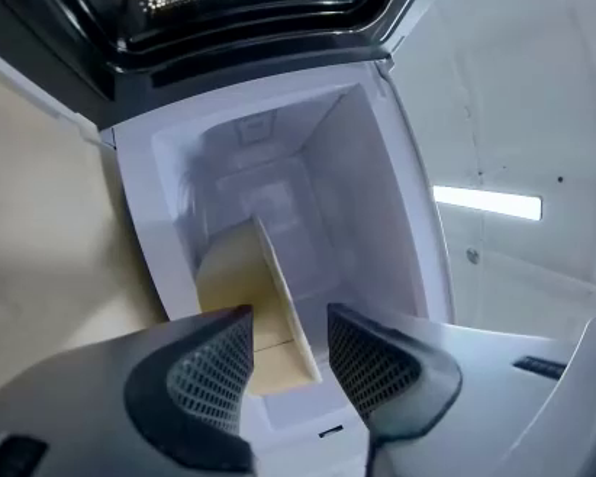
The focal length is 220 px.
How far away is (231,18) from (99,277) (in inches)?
6.84

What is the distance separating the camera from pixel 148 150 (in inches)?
5.11

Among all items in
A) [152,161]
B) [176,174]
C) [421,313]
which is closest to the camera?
[152,161]

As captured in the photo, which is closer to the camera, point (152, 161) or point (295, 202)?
point (152, 161)

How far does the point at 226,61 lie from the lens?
0.10 meters

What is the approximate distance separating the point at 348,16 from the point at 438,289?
0.748ft

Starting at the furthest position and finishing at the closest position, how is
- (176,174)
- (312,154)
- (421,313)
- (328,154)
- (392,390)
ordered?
(312,154) > (328,154) > (421,313) > (176,174) > (392,390)

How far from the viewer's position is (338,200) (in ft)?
1.04

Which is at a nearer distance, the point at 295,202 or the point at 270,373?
the point at 270,373

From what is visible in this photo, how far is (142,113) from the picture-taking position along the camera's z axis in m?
0.11

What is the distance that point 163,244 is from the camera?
0.14 meters

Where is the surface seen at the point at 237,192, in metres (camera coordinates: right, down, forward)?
(-0.114, -0.085, 0.392)

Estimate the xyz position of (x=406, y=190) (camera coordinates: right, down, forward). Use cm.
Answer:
(9.1, -3.8, 16.9)

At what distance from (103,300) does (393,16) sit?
257 millimetres

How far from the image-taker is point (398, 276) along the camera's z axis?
222 mm

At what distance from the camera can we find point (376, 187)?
0.663ft

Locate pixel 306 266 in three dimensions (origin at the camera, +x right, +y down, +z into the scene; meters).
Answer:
(0.017, 0.055, 0.438)

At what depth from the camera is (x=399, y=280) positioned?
221 mm

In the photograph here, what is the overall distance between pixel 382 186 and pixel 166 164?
0.612 ft

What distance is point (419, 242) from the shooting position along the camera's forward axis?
176 millimetres

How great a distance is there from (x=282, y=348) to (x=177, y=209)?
0.395 ft

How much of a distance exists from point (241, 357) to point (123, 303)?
0.333 ft

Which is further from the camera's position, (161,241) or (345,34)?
(161,241)
